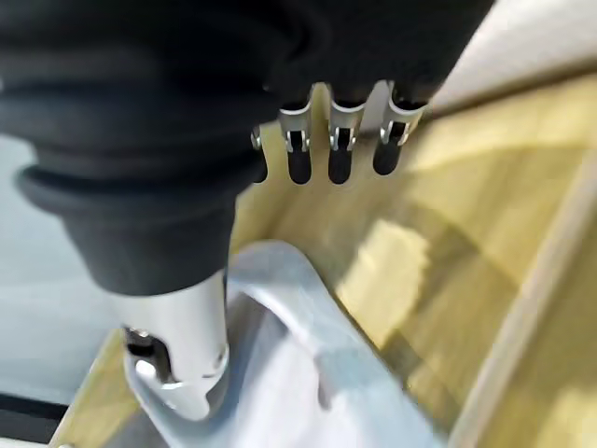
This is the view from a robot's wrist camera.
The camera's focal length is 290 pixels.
<question>When you look at this photo, can you tell me which of the two, the point at 256,388 or the point at 556,286, is positioned farther away from the camera that took it?
a: the point at 556,286
b: the point at 256,388</question>
<answer>b</answer>
<question>What depth would a depth sensor at the camera report for the point at 327,49?
a: 0.06 m
b: 0.09 m</question>
<answer>a</answer>
<question>is the point at 553,275 closer than 0.2 m to the camera
a: Yes
b: No</question>
<answer>a</answer>
<question>Is the point at 403,367 less than 0.3 m from the camera?
a: No
b: Yes</question>
<answer>b</answer>
